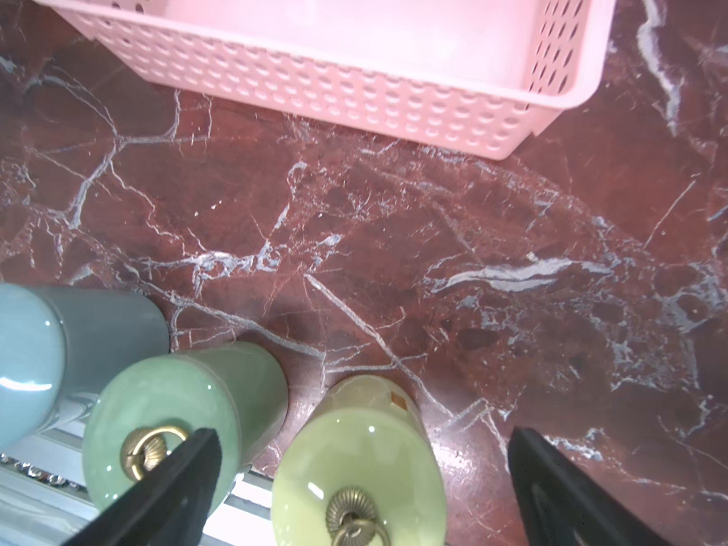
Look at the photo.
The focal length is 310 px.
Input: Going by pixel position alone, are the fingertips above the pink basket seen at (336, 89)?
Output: no
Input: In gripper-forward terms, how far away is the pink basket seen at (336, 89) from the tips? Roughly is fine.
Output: 6 inches
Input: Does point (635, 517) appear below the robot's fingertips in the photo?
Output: yes
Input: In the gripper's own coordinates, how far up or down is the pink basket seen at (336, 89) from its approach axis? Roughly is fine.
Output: 4 inches up
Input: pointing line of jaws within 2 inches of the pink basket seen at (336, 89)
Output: no
